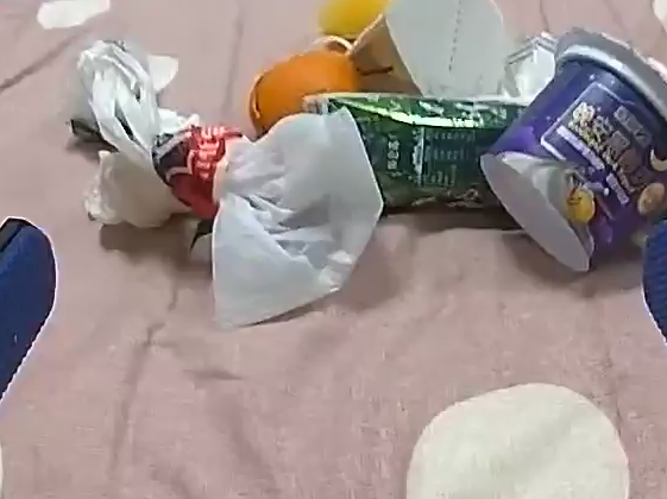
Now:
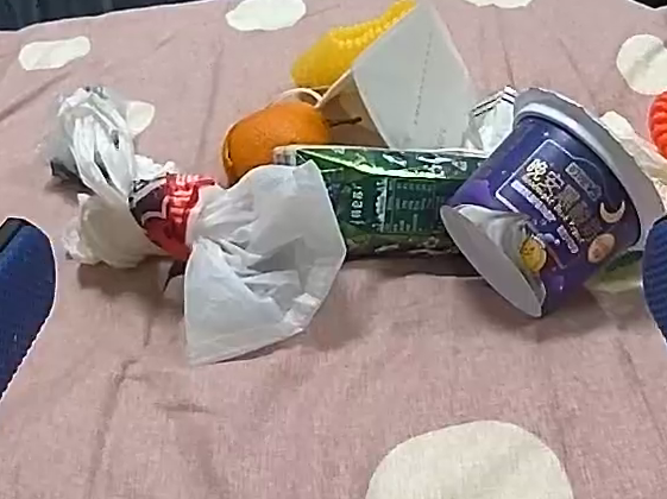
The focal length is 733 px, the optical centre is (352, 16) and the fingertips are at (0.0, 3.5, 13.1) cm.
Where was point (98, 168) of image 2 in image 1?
[119, 123]
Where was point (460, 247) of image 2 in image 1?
[501, 199]
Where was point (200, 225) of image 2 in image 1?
[228, 180]
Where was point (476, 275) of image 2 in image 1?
[518, 228]
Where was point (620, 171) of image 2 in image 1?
out of view
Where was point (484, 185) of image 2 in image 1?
[528, 132]
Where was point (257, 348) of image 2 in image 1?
[291, 309]
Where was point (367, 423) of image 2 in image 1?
[409, 387]
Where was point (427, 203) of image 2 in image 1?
[465, 154]
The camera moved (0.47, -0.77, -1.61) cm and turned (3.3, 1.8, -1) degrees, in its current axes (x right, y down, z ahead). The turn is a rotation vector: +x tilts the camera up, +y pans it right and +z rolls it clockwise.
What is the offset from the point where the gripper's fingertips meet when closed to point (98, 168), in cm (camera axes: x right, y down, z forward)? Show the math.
Same point in image 1: (119, 123)
Lens distortion: too large to triangulate
Estimated depth ≈ 31.3 cm
Right of the camera ≈ -11.5 cm
Down from the camera ≈ 6.9 cm
From the fingertips = (right, down, depth) - fingertips = (-11.5, 6.9, 31.3) - (0.0, 3.5, 13.1) = (-11.5, 3.4, 18.2) cm
Would closing now pinch that exact spot? no
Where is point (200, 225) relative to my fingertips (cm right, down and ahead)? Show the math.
Same point in image 1: (228, 180)
Lens distortion: small
Corrected for the turn = (228, 180) rotated by (-3.3, -1.8, 1) degrees = (199, 224)
Shift in x = 199 - 200 = -1 px, too small to triangulate
Estimated depth ≈ 28.9 cm
Right of the camera ≈ -6.3 cm
Down from the camera ≈ 8.6 cm
From the fingertips = (right, down, depth) - fingertips = (-6.3, 8.6, 28.9) - (0.0, 3.5, 13.1) = (-6.3, 5.1, 15.8) cm
Would closing now pinch that exact spot? no
